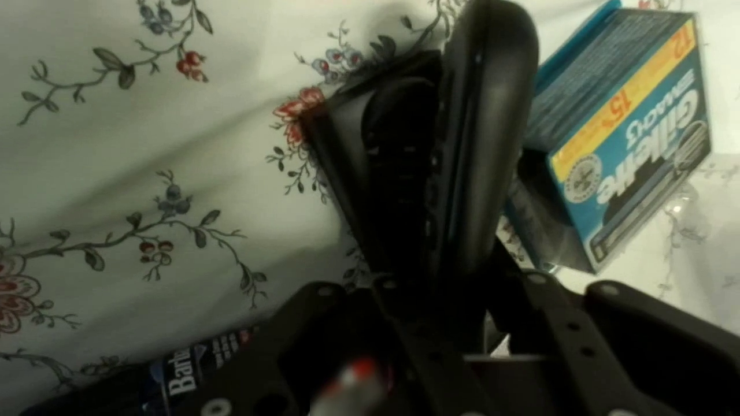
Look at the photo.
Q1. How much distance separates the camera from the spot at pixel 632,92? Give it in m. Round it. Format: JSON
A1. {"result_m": 0.17}

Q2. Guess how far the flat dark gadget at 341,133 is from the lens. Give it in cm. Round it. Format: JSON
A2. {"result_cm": 15}

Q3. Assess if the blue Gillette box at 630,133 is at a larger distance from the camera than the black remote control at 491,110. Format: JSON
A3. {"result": true}

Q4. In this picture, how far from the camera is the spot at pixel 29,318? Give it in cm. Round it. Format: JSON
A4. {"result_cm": 14}

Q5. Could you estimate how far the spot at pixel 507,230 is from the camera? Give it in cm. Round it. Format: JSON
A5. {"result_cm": 22}

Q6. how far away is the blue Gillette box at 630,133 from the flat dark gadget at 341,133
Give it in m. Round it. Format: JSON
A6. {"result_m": 0.12}

